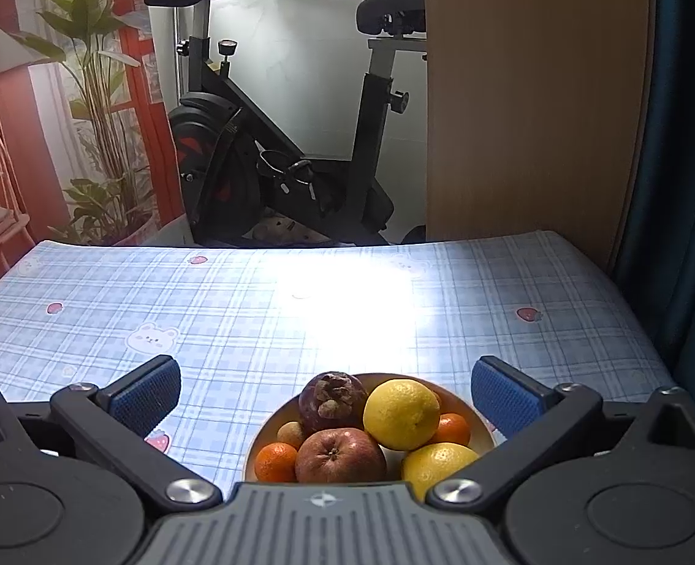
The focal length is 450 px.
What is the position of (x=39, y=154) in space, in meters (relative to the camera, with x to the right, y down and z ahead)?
(-0.762, -0.307, 0.923)

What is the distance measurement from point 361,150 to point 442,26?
1.862 feet

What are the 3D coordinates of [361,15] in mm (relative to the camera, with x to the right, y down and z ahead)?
(35, -530, 810)

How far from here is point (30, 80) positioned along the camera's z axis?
834 millimetres

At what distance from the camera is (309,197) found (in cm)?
125.9

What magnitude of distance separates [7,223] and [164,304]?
0.70 m

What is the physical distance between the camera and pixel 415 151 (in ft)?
4.66

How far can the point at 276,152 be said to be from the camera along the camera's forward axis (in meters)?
1.09

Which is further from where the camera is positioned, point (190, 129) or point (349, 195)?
point (190, 129)

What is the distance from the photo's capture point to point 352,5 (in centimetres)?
119.8

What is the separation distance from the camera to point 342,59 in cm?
132.0

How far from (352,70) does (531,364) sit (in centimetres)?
117.5

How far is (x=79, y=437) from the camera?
6.9 cm

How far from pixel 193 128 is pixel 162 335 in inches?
39.97

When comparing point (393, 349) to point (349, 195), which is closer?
point (393, 349)

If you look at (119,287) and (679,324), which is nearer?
(679,324)

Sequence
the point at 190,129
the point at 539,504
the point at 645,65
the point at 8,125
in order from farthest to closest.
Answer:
the point at 190,129
the point at 8,125
the point at 645,65
the point at 539,504

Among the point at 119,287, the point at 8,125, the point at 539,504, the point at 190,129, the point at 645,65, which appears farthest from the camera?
the point at 190,129

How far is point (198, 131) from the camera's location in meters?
1.32

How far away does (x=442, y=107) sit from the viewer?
24.91 inches

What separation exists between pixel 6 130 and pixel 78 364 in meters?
0.75

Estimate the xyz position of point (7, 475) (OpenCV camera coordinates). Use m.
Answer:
(-0.050, 0.030, 0.051)

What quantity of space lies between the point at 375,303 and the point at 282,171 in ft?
1.90
